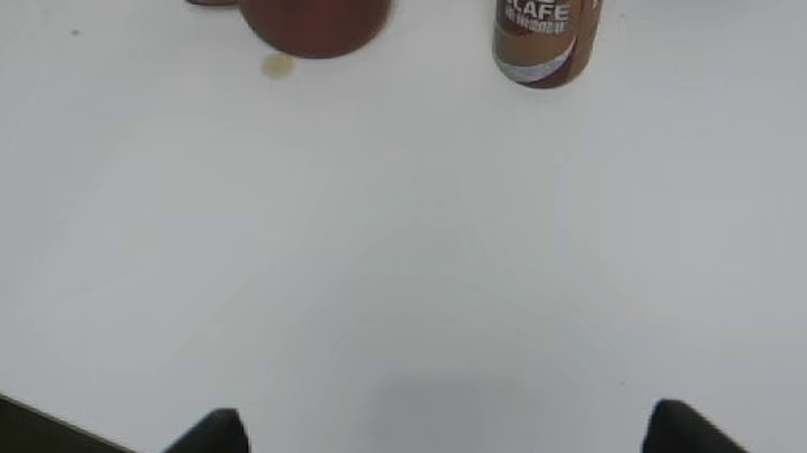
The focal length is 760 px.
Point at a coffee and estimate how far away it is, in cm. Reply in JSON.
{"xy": [543, 22], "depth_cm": 39.0}
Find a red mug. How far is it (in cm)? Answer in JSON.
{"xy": [309, 3], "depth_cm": 40.4}
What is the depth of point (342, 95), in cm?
43.0
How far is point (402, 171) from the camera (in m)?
0.407
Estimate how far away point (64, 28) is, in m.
0.449
